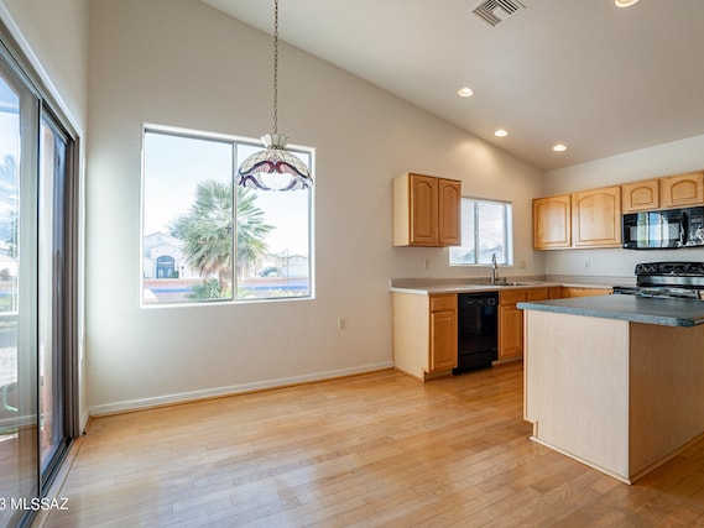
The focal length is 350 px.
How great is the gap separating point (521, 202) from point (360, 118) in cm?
291

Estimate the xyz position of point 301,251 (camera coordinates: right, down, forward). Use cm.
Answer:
(-55, -13, 383)

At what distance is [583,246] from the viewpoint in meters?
4.85

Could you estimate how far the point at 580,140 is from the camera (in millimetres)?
4510

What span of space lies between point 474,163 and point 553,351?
3.25 metres

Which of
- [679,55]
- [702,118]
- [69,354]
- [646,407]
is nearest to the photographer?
[646,407]

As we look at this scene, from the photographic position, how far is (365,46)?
3.50 metres

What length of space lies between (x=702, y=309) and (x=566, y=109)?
2.79 meters

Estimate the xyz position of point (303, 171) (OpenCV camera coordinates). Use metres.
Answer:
(-0.31, -0.60, 2.29)

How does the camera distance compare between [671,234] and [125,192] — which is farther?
[671,234]

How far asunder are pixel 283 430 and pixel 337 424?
1.33ft

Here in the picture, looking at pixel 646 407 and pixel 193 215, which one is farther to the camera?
pixel 193 215

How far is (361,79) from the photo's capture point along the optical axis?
409cm

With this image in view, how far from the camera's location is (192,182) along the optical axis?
10.9 feet

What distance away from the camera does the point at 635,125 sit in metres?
4.00

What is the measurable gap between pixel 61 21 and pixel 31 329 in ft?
5.79

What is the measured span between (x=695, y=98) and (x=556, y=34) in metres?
1.77

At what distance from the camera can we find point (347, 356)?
3940 millimetres

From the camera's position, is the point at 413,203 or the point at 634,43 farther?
the point at 413,203

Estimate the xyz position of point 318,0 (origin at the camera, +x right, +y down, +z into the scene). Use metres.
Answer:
(-0.29, -2.26, 3.04)

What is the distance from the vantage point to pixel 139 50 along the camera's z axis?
3051mm

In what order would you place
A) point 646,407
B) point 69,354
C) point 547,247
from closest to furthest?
1. point 646,407
2. point 69,354
3. point 547,247

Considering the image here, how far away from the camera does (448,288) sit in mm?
3994
